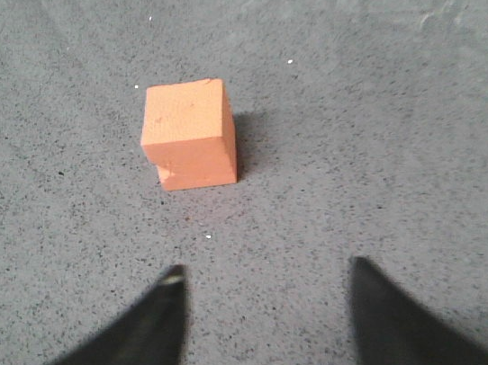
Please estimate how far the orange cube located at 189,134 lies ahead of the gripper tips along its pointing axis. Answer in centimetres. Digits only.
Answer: 20.6
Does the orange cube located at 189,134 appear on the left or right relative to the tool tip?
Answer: left
